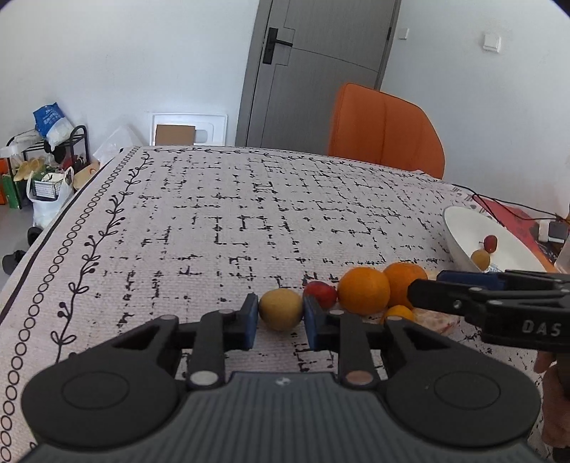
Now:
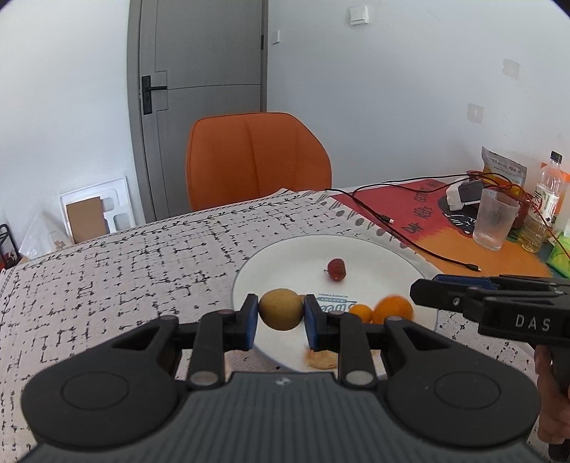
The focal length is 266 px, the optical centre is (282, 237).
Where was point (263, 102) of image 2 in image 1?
[376, 89]
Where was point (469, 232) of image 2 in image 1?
[552, 261]
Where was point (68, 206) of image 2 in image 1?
[158, 126]
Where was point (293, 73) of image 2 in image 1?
[414, 72]
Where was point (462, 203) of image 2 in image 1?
[548, 237]
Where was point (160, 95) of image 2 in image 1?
[283, 51]
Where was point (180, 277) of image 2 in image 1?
[370, 206]
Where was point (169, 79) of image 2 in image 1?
[295, 39]
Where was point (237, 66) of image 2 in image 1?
[361, 47]
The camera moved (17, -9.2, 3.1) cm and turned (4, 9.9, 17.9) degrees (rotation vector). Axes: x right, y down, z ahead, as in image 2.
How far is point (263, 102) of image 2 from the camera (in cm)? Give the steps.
Match in image 1: (376, 89)
Lens distortion: too large to triangulate
Estimated depth ≈ 161.2 cm
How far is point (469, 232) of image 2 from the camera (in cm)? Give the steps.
Match in image 1: (552, 261)
Lens distortion: too large to triangulate
Estimated depth ≈ 45.0 cm
